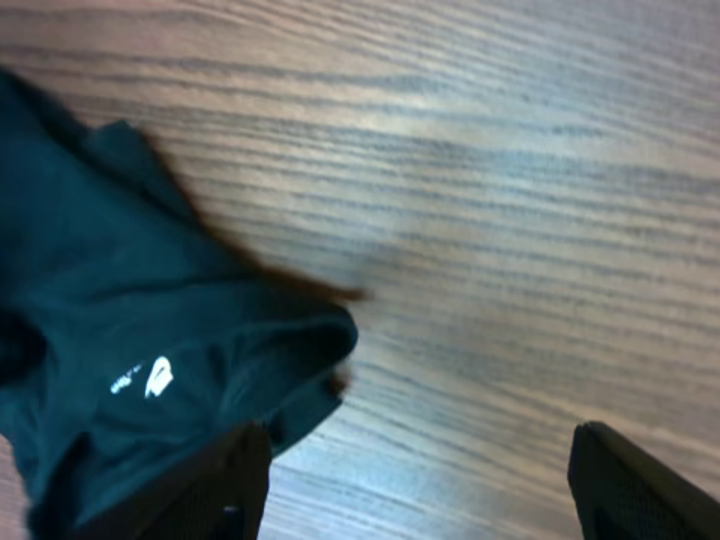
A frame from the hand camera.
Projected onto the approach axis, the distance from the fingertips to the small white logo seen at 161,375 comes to 101mm.
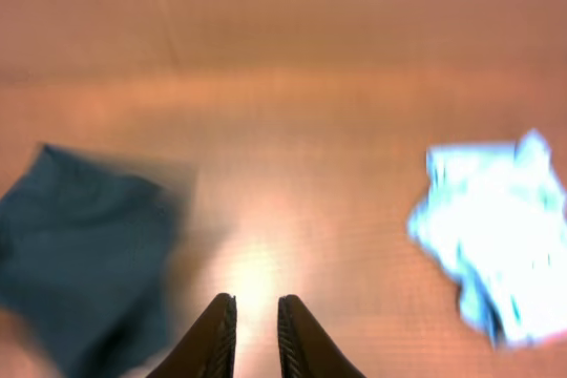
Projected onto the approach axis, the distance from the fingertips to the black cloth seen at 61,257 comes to 271mm.
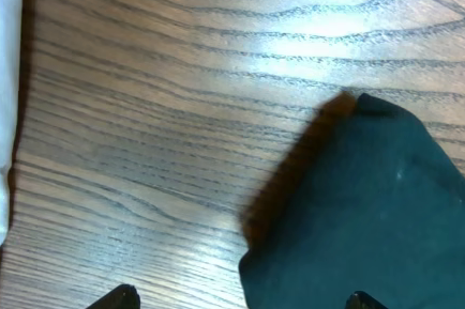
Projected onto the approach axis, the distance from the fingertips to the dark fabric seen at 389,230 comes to 63mm.
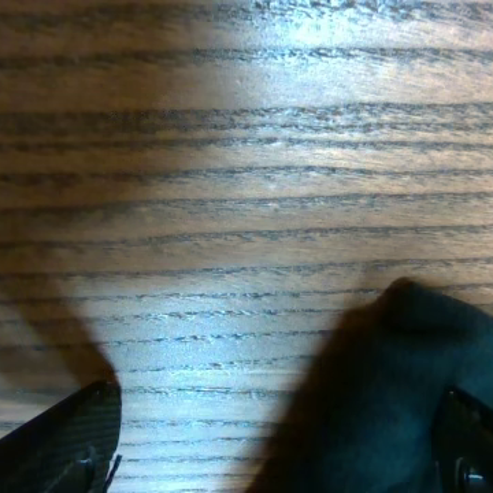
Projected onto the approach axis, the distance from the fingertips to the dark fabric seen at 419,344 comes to 15mm.
